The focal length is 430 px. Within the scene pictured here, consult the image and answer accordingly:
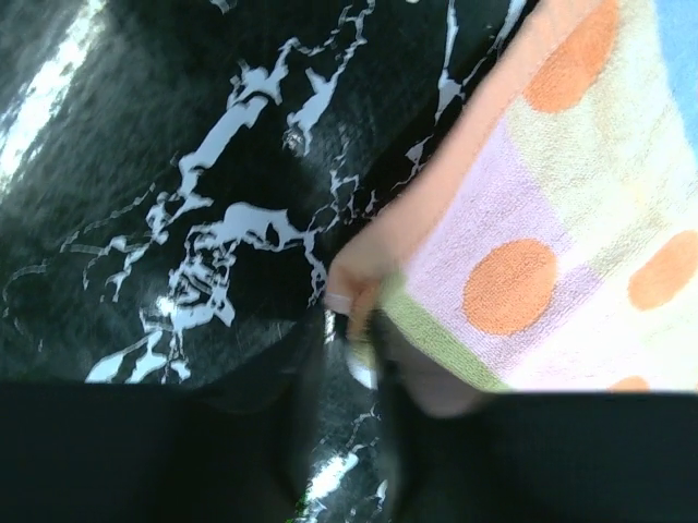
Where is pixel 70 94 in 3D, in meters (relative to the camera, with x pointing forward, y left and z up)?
(0.100, 0.067, 0.041)

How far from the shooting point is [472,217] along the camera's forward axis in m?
0.152

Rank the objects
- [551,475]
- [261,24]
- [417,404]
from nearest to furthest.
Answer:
[551,475] < [417,404] < [261,24]

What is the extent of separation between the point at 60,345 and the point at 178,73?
0.088 metres

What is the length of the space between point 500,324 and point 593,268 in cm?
4.9

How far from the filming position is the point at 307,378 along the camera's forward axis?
0.091m

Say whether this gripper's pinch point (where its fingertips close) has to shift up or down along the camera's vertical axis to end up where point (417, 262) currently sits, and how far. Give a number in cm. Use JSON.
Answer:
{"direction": "up", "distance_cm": 2.1}

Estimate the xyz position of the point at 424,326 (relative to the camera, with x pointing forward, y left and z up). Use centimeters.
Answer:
(16.7, -2.9, -2.4)

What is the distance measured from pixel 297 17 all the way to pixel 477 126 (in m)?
0.064

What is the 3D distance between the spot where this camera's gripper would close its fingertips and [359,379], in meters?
0.036

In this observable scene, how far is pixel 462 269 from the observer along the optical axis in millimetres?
161

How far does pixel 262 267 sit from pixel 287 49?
6.4 cm

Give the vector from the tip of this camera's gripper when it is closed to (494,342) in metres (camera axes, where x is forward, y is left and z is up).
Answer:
(0.034, -0.064, -0.014)

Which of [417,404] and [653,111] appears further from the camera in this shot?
[653,111]

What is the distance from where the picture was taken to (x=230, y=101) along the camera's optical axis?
112mm

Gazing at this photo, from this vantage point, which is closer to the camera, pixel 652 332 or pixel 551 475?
pixel 551 475

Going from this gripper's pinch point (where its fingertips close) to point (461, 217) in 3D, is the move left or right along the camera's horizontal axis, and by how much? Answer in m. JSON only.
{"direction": "right", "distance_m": 0.041}

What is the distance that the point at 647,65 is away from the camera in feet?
0.483

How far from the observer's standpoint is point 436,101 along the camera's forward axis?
0.131 m

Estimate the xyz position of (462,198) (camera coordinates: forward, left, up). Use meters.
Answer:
(0.147, -0.039, 0.023)

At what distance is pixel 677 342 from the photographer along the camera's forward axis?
23.2 cm

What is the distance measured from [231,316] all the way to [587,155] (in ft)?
0.460

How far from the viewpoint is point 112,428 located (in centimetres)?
3.2

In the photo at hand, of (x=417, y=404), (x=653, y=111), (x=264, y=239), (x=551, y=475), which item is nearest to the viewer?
(x=551, y=475)

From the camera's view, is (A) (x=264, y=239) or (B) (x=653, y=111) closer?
(A) (x=264, y=239)

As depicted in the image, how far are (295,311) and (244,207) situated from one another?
1.63 inches

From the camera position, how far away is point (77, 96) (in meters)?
0.101
